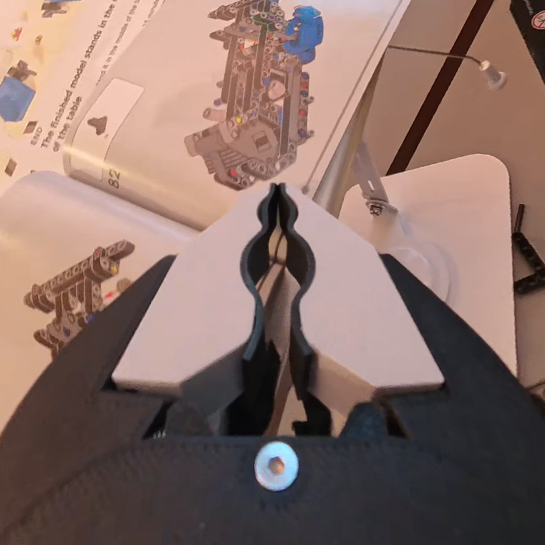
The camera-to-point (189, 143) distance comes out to 15 centimeters.
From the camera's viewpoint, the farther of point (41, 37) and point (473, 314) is point (473, 314).
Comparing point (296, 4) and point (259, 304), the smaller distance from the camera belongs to point (259, 304).
